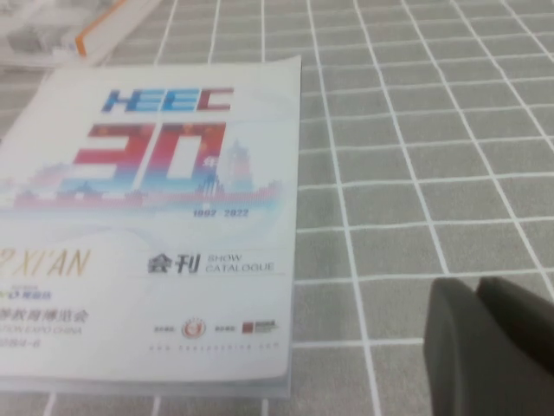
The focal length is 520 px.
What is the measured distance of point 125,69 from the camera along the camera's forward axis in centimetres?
44.2

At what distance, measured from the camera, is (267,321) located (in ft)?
0.82

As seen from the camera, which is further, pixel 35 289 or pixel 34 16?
pixel 34 16

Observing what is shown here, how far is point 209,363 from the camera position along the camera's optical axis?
0.776ft

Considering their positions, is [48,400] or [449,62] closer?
[48,400]

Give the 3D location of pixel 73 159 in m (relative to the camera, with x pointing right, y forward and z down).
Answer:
(-0.133, 0.356, -0.037)

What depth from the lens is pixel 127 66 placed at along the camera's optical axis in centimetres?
46.0

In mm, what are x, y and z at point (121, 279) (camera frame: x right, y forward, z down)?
(-78, 276, 35)

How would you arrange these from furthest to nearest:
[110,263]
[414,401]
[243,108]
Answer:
1. [243,108]
2. [110,263]
3. [414,401]

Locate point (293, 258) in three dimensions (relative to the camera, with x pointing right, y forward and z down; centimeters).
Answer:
(1.3, 28.0, 2.4)

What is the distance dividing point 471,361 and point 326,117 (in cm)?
31.8

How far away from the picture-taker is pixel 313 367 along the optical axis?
23.6 centimetres

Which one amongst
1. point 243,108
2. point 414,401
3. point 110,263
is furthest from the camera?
point 243,108

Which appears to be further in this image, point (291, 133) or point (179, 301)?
point (291, 133)

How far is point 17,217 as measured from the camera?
0.32m

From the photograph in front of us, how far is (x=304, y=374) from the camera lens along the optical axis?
0.23 meters

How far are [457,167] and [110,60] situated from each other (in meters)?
0.32

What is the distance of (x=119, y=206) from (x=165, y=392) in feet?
0.42

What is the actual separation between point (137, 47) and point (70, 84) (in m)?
0.09

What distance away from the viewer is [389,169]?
0.34 metres

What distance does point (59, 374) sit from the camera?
23.8 centimetres

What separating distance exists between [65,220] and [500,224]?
0.821ft

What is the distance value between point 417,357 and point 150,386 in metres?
0.12
